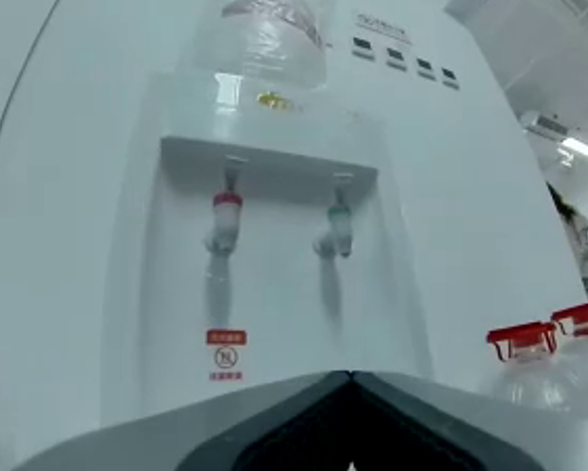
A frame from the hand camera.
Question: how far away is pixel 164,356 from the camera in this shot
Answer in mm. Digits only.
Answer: 251

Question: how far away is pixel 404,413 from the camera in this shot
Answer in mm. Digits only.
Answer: 75

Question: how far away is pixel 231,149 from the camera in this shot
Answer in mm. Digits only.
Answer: 305

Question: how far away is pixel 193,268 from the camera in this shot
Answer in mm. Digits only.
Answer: 288

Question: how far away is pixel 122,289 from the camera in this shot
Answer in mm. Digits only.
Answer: 239

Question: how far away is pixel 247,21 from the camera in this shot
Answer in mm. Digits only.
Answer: 439

